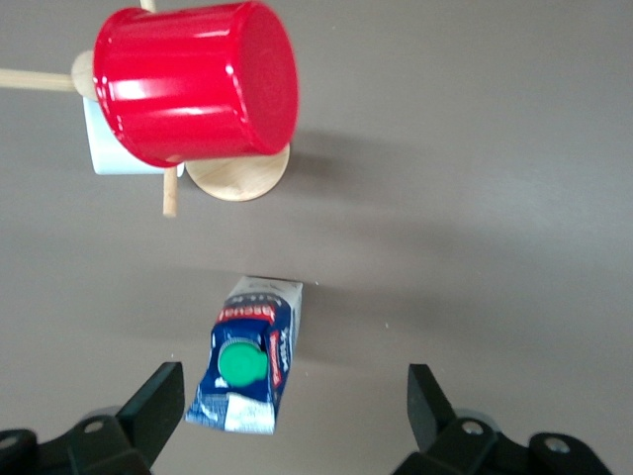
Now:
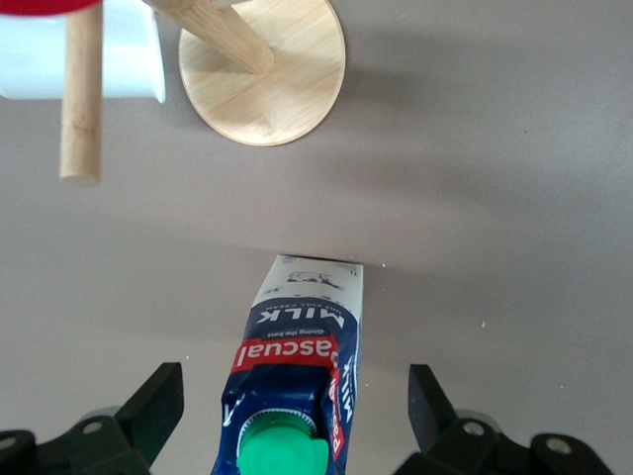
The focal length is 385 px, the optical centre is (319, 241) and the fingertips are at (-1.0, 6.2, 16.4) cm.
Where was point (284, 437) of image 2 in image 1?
[243, 351]
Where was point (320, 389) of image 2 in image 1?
[264, 330]
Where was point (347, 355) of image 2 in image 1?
[283, 325]
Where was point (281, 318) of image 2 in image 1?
[244, 300]
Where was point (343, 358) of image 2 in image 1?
[280, 325]
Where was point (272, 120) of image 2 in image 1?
[241, 184]
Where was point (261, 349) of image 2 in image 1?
[232, 312]
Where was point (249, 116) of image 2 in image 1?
[226, 181]
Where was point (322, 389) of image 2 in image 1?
[265, 330]
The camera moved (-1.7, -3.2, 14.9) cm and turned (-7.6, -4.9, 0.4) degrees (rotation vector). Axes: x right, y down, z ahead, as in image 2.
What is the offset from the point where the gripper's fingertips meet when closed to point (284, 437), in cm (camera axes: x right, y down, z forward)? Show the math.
In image 1: (243, 351)
Lens distortion: small
With the camera's turn undone = (243, 351) rotated by (7.6, 4.9, -0.4) degrees = (279, 297)
Parallax in y = 297 - 437 = -140 px
Pixels from centre = 297 - 241 = 56 px
Depth = (focal length × move down - pixels from centre × move ahead) / parallax = (385 × (-3.2) - 56 × 14.9) / (-140) = (-1232 - 834.4) / (-140) = -2066.4 / (-140) = 14.8 cm
Right of the camera = (x - centre x) × depth / focal length = (284 - 319) × 14.8 / 385 = -1.3 cm
Down from the camera = (y - centre y) × depth / focal length = (437 - 241) × 14.8 / 385 = 7.5 cm
Offset = (right, down, depth) - fingertips = (-1.3, 7.5, 14.8) - (-1.0, 6.2, 16.4) = (-0.3, 1.3, -1.6) cm
Would the fingertips close on that exact spot? maybe
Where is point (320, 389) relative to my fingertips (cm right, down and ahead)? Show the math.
In image 1: (264, 330)
Lens distortion: small
With the camera's turn undone = (264, 330) rotated by (7.6, 4.9, -0.4) degrees = (299, 277)
Parallax in y = 277 - 389 = -112 px
Pixels from centre = 277 - 241 = 36 px
Depth = (focal length × move down - pixels from centre × move ahead) / parallax = (385 × (-3.2) - 36 × 14.9) / (-112) = (-1232 - 536.4) / (-112) = -1768.4 / (-112) = 15.8 cm
Right of the camera = (x - centre x) × depth / focal length = (320 - 319) × 15.8 / 385 = 0.0 cm
Down from the camera = (y - centre y) × depth / focal length = (389 - 241) × 15.8 / 385 = 6.1 cm
Offset = (right, down, depth) - fingertips = (0.0, 6.1, 15.8) - (-1.0, 6.2, 16.4) = (1.0, -0.1, -0.6) cm
Would the fingertips close on that exact spot? yes
